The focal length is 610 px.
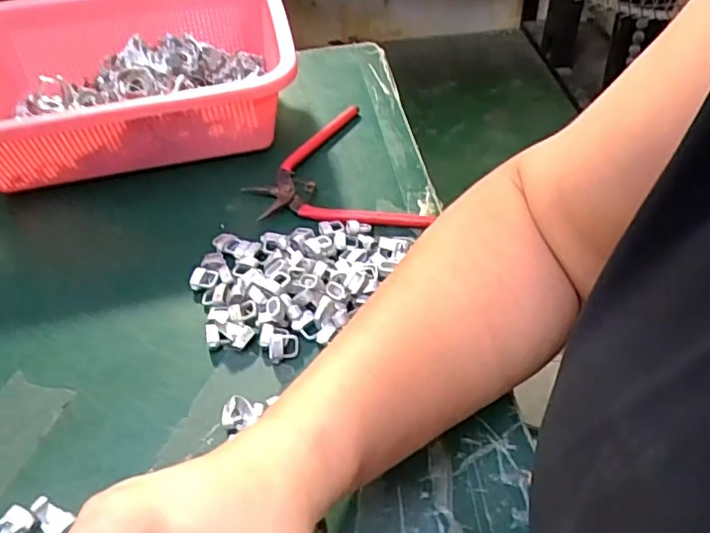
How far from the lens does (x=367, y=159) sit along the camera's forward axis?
1.529 ft

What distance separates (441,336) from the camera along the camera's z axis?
26.9 centimetres

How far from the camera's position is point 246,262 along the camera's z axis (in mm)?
390

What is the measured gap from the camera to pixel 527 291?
0.29 meters

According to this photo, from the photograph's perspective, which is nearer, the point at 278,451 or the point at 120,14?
the point at 278,451

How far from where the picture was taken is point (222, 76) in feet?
1.57

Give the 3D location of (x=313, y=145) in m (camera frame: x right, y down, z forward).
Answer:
(-0.032, -0.094, 0.471)

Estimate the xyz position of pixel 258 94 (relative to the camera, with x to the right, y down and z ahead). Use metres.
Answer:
(-0.066, -0.117, 0.415)

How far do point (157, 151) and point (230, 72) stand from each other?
0.09 m

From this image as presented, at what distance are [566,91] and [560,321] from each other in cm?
187.1

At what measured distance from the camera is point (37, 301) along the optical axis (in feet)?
1.28

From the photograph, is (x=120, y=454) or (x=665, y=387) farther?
(x=120, y=454)

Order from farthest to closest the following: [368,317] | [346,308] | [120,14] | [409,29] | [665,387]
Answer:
[409,29] → [120,14] → [346,308] → [368,317] → [665,387]

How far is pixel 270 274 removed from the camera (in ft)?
1.22

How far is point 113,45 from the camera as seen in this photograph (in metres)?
0.53

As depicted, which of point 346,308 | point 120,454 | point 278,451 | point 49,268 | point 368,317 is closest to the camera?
point 278,451

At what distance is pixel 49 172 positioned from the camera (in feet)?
1.45

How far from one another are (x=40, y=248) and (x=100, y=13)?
0.22 meters

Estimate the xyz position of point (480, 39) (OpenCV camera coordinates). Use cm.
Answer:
(44.6, -80.6, 215.2)

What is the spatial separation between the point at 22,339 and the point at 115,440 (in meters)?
0.10

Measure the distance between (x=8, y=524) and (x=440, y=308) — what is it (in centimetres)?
22.2

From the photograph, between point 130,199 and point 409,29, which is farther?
point 409,29

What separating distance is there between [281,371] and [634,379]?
0.21 metres
